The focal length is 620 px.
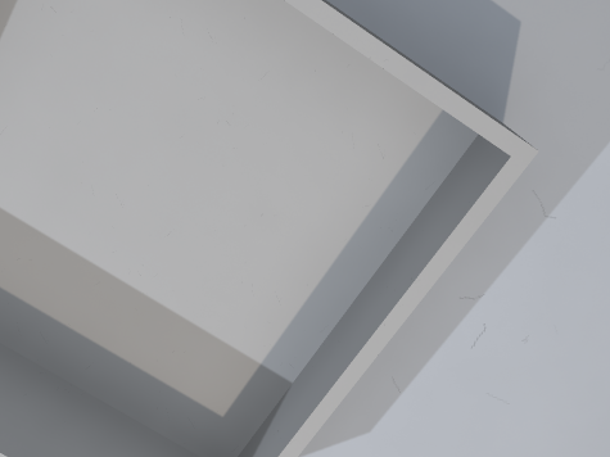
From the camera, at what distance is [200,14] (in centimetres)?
24.3

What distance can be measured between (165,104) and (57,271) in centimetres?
9.4

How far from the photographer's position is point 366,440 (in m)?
0.302

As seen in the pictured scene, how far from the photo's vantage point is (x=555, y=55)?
0.236m

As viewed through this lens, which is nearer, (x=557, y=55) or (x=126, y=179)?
(x=557, y=55)

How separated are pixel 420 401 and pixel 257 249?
4.21 inches

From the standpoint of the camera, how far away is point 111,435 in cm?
29.1

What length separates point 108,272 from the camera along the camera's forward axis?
0.283 m

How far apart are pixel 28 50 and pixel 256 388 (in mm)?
177

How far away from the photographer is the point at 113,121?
26.0 centimetres

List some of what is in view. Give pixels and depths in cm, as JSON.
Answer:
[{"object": "bin", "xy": [167, 204], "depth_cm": 27.0}]

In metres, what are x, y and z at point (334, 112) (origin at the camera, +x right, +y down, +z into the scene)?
(0.012, -0.047, 0.249)

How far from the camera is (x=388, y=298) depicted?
0.228m

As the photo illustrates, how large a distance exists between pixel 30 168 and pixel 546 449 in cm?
27.0

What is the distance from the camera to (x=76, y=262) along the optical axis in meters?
0.283

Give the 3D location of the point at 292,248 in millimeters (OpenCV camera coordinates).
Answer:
(-6, 9, 270)
